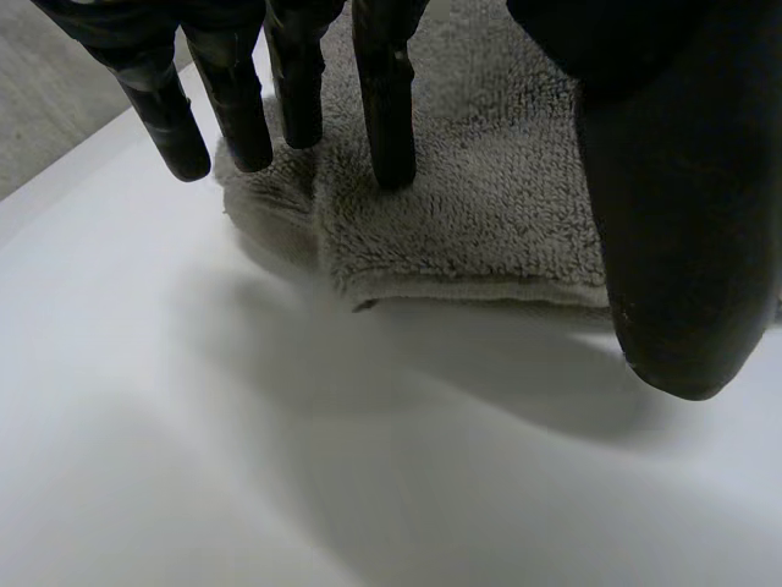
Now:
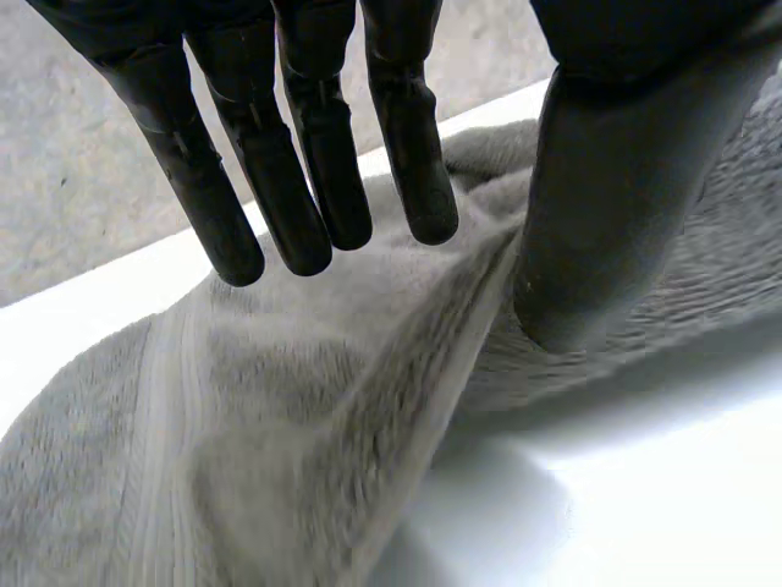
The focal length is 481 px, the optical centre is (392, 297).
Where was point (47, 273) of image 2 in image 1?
out of view
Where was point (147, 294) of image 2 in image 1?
out of view
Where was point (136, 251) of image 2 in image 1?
out of view
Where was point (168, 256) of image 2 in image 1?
out of view
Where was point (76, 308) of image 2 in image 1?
out of view
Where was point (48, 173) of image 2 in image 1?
out of view
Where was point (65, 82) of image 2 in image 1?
out of view
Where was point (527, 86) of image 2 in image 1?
out of view
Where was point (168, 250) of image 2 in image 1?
out of view
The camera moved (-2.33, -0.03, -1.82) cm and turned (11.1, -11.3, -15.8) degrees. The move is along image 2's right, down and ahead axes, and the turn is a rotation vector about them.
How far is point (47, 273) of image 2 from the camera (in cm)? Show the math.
Same point in image 1: out of view, so can't triangulate
Estimated depth ≈ 53.8 cm
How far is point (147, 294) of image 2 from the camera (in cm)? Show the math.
Same point in image 1: out of view, so can't triangulate
Estimated depth ≈ 45.8 cm
